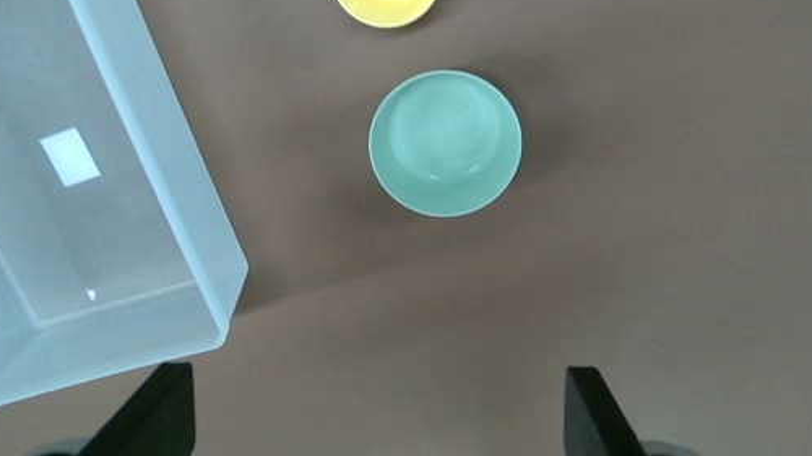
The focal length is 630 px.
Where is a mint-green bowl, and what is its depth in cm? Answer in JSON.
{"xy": [444, 130], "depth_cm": 52.9}
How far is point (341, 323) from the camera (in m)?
0.593
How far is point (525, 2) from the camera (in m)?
0.499
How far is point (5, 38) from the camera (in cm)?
51.2
